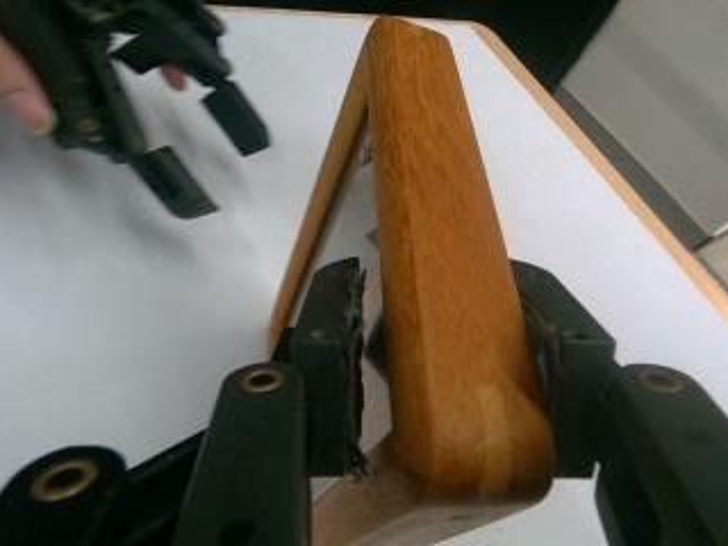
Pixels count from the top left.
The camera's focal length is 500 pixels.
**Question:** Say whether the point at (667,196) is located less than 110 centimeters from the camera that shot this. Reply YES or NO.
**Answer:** NO

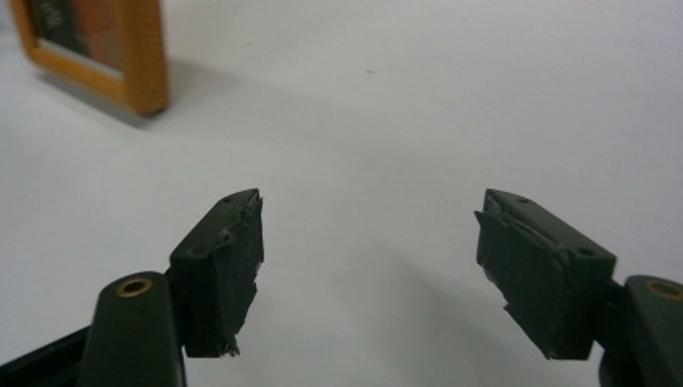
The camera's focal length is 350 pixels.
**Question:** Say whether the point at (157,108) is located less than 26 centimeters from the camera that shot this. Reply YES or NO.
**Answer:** YES

